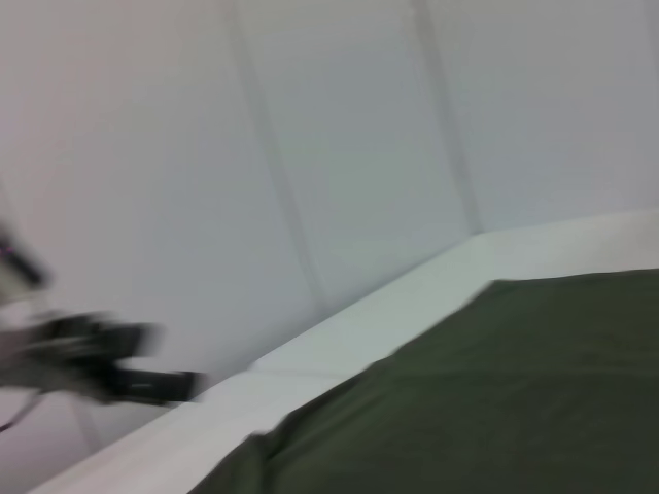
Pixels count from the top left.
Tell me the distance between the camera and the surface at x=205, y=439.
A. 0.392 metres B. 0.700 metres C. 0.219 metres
B. 0.700 metres
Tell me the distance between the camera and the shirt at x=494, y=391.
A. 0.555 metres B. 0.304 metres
A. 0.555 metres
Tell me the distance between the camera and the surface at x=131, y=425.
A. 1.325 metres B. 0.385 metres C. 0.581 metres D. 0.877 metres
D. 0.877 metres
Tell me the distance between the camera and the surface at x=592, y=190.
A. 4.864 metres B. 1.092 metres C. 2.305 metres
B. 1.092 metres
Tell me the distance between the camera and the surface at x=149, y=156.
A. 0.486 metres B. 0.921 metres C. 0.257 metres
B. 0.921 metres
